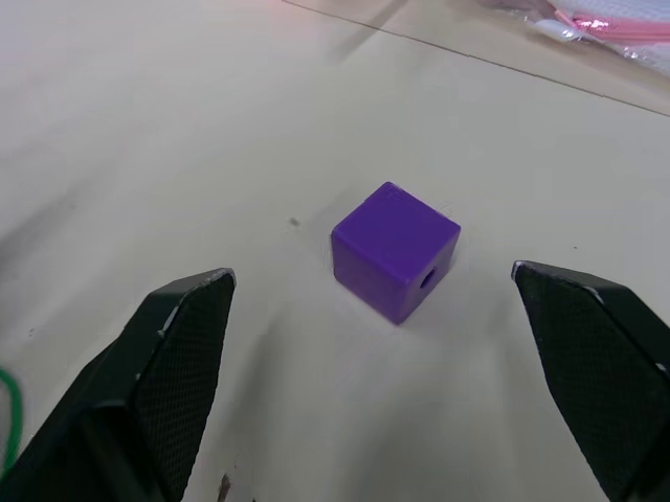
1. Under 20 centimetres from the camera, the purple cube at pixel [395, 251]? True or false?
true
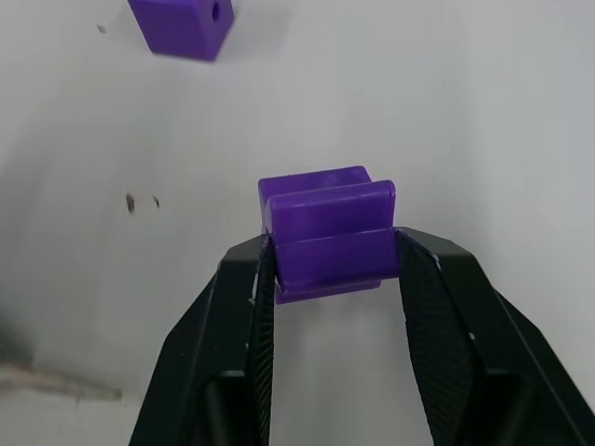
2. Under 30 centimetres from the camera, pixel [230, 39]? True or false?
true
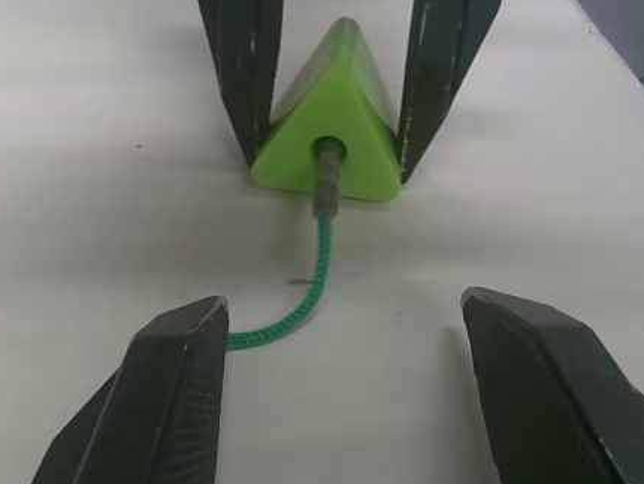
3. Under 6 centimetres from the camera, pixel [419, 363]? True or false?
false
